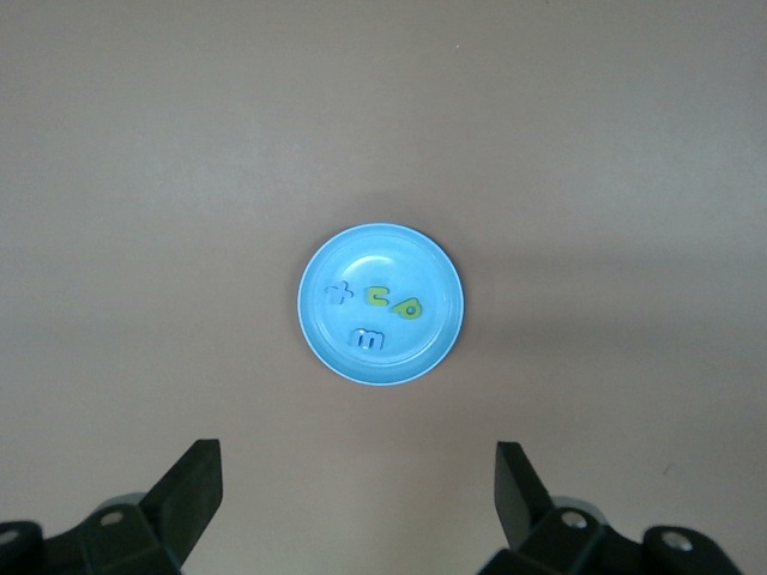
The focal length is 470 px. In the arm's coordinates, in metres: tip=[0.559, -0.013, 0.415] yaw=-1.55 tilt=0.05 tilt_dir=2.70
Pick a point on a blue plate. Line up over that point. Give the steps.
Blue plate: at (379, 292)
Going straight down, the gripper lands at: (387, 297)
Gap right in the picture ≈ -0.009 m
Gap up in the picture ≈ 0.006 m
Picture right, in the arm's axes = (cos(yaw), sin(yaw)) = (cos(-1.55), sin(-1.55)) = (0.021, -1.000)
Picture up, in the arm's axes = (-sin(yaw), cos(yaw)) = (1.000, 0.021)
Move = gap right · picture right + gap up · picture up = -0.009 · (0.021, -1.000) + 0.006 · (1.000, 0.021) = (0.006, 0.009) m
Goal = tip + move = (0.559, -0.013) + (0.006, 0.009) = (0.565, -0.004) m
Length of the move = √(0.006² + 0.009²) = 0.011 m
Lined up already (within 0.02 m)? 0.011 < 0.02, so yes
